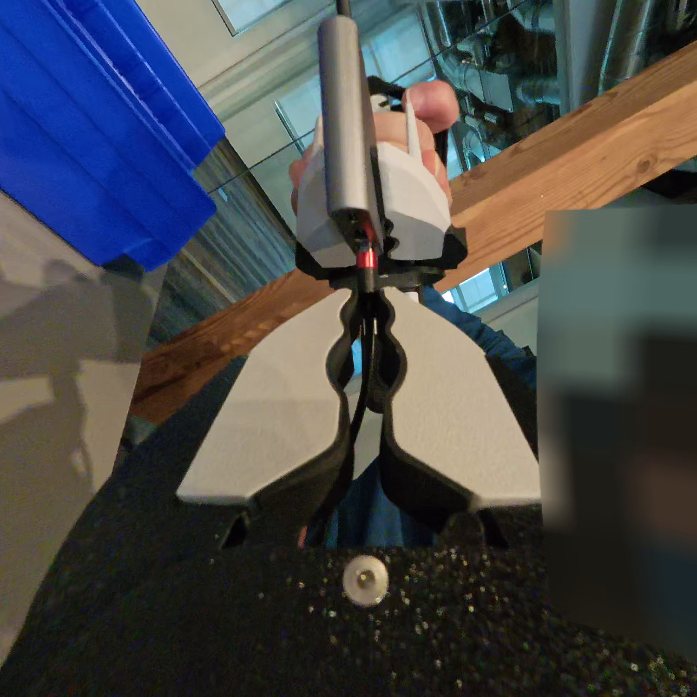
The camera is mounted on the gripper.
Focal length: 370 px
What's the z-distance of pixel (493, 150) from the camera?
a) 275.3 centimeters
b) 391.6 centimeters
b
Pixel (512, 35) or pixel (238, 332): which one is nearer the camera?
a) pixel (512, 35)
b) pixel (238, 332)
b
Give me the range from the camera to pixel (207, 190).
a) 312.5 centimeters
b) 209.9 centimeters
a
